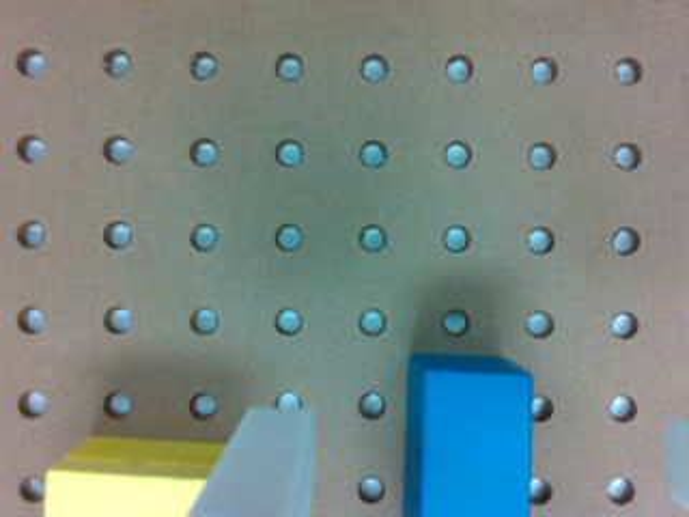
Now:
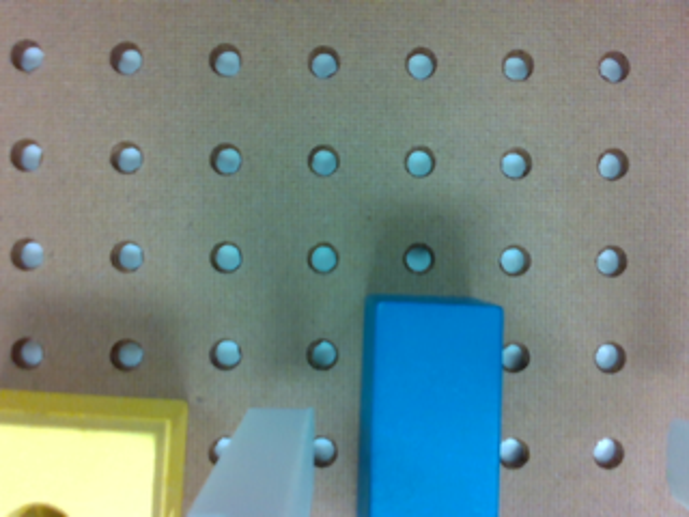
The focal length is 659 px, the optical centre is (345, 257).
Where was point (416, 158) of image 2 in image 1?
[453, 234]
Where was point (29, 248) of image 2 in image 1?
[118, 314]
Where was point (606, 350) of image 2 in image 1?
[619, 401]
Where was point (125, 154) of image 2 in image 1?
[202, 232]
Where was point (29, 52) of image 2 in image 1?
[117, 145]
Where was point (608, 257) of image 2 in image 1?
[621, 321]
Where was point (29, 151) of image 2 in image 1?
[118, 230]
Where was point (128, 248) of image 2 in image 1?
[204, 313]
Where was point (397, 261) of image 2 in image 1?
[436, 325]
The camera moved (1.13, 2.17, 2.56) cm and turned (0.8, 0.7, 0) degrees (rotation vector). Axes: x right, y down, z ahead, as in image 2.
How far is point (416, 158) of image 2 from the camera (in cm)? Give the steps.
In image 1: (453, 234)
Lens distortion: small
Without the rotation = (453, 234) rotated by (-0.8, -0.7, 0) degrees = (445, 243)
Shift in y = 243 − 158 = 85 px
Pixels from centre = 243 − 257 = -14 px
Depth = (focal length × move down − pixels from centre × move ahead) / shift = (659 × 2.17 − (-14) × 2.56) / 85 = (1430.03 − (-35.84)) / 85 = 1465.87 / 85 = 17.2 cm
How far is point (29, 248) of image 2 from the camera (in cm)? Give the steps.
In image 1: (118, 314)
Lens distortion: small
Without the rotation = (118, 314) rotated by (-0.8, -0.7, 0) degrees = (109, 324)
Shift in x = 109 − 29 = 80 px
Pixels from centre = 109 − 345 = -236 px
Depth = (focal length × move right − pixels from centre × move ahead) / shift = (659 × 1.13 − (-236) × 2.56) / 80 = (744.67 − (-604.16)) / 80 = 1348.83 / 80 = 16.9 cm
